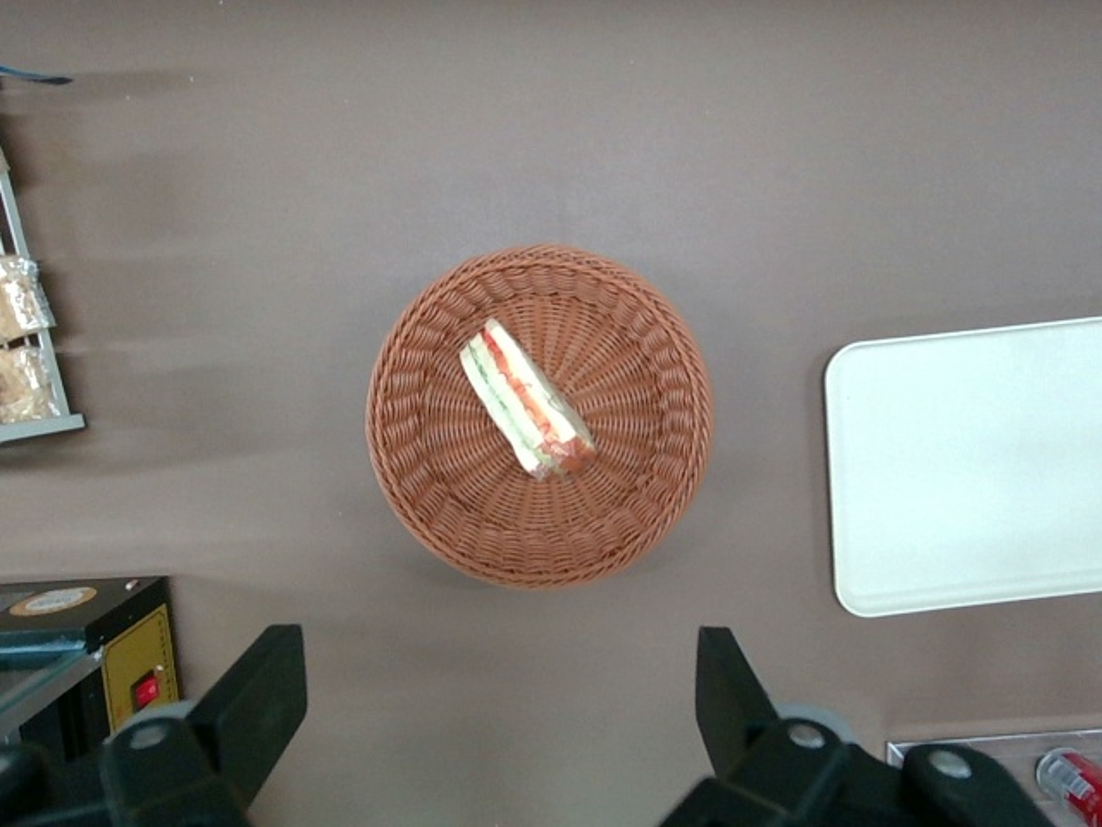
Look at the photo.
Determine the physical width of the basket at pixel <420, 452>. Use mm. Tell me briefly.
292 millimetres, roughly.
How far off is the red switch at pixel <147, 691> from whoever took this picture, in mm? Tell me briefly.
Roughly 584 millimetres.
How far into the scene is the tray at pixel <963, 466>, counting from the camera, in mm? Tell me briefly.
Depth: 633 millimetres.
